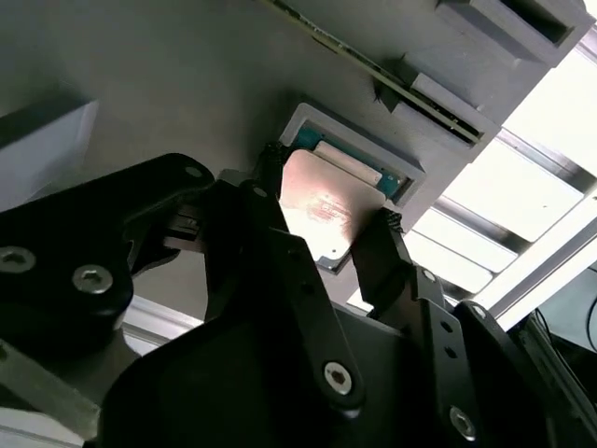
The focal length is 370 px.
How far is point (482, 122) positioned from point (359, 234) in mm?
61

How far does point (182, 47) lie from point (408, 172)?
9.5 cm

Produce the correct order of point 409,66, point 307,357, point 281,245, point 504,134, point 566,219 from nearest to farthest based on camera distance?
1. point 307,357
2. point 281,245
3. point 409,66
4. point 504,134
5. point 566,219

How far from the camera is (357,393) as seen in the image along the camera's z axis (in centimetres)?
6.2

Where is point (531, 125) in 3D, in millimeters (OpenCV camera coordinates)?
(96, -40, 151)

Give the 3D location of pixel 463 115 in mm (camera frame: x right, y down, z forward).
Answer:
(55, -35, 121)

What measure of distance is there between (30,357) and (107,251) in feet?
0.071

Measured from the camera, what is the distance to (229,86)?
0.453 feet

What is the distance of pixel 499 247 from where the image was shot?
185 mm

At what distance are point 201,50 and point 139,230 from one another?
0.250 feet

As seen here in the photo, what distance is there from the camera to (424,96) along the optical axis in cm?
11.8

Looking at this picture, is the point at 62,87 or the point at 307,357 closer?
the point at 307,357

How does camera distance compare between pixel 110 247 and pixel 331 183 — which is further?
pixel 331 183

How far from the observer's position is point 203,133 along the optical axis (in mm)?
148

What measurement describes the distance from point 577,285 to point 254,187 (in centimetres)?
134.2

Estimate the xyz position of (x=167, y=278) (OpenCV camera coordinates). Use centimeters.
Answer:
(-6.7, 2.9, 19.0)

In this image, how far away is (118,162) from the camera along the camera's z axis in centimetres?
15.6

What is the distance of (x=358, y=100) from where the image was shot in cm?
14.0

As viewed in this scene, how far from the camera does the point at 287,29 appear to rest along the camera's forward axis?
12.8 centimetres

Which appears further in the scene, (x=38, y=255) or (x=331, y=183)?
(x=331, y=183)

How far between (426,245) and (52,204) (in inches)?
6.31

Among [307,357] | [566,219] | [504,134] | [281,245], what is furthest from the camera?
[566,219]

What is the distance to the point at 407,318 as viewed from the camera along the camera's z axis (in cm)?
9.9
